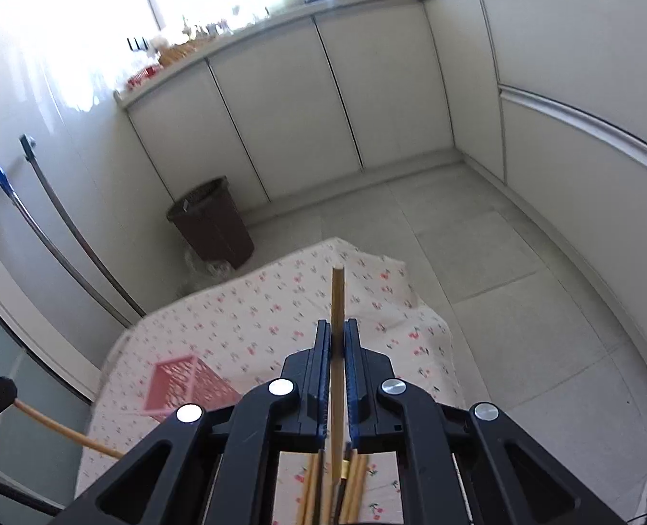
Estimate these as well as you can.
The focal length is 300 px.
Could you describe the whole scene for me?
A black gripper holds an upright wooden stick above a table covered with a pale cloth in a small reddish floral print, where a pink basket sits. Behind it is a room with light grey floor tiles, plain pale cabinets and a dark bin. Bright light falls on the counter at the upper left, where some small items are gathered.
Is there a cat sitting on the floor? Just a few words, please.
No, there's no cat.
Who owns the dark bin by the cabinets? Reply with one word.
Unknown
Could you estimate how far the tiled floor seen at (510, 286) is from the camera (cm)? Just the number.
61.8
